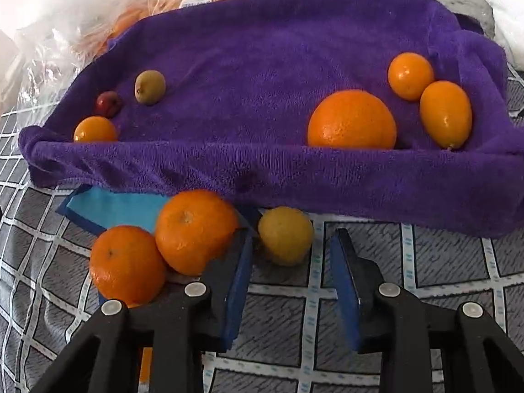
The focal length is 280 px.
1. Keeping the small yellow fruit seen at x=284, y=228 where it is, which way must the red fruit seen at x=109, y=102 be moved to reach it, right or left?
Right
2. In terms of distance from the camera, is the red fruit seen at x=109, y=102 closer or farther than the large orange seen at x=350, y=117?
Farther
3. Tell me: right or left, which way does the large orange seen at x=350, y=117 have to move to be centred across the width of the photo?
Left
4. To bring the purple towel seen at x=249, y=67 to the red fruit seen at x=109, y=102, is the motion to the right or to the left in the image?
Left
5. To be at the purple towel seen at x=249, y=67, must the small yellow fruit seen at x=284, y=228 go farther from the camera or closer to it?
Farther
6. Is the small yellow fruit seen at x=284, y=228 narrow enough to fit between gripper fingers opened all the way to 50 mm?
Yes
